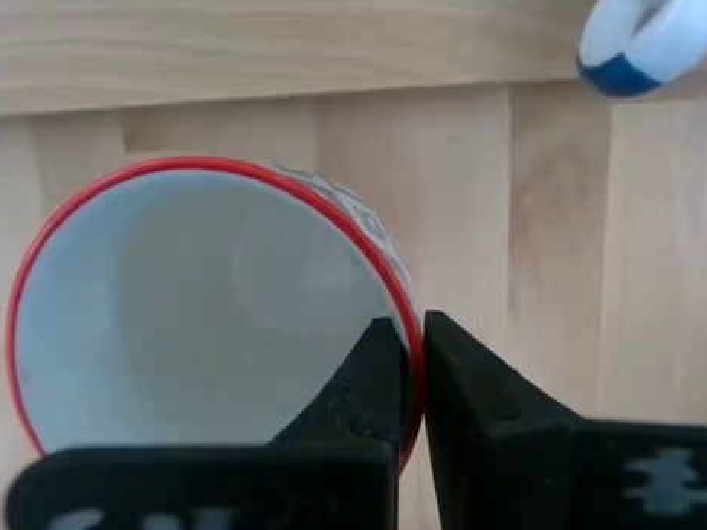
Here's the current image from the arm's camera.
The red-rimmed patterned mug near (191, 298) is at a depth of 12.1 cm.
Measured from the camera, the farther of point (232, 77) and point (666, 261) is point (666, 261).
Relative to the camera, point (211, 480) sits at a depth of 3.4 cm.
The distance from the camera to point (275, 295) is 12.4 cm.
